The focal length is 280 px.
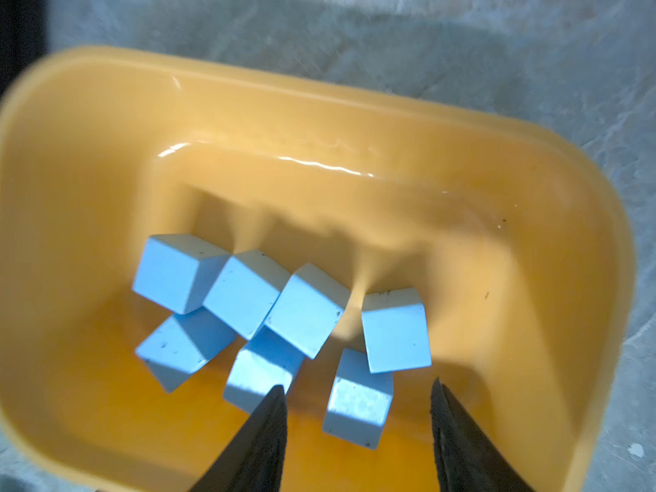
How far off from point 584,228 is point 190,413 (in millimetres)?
197

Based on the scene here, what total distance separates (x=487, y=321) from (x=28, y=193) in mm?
234

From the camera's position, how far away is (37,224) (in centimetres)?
14.4

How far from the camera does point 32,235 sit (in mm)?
144

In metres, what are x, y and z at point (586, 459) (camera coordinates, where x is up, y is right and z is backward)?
(-0.071, 0.092, -0.090)

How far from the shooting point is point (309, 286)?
0.448 ft

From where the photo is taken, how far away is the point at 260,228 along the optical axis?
169 mm

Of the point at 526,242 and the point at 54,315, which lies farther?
the point at 54,315

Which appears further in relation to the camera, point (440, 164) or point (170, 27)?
point (170, 27)

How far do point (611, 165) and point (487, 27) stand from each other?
9.7 cm

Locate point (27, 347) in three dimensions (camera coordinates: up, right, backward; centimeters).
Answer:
(-4.4, -13.9, -14.3)

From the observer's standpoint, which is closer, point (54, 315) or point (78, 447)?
point (78, 447)

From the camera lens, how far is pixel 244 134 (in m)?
0.16

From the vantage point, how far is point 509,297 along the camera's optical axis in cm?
14.3

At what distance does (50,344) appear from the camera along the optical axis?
0.493 feet

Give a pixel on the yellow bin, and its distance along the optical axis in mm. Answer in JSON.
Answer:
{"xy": [80, 127], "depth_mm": 146}

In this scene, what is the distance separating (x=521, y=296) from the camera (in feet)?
0.43

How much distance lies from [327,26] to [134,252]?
0.17m
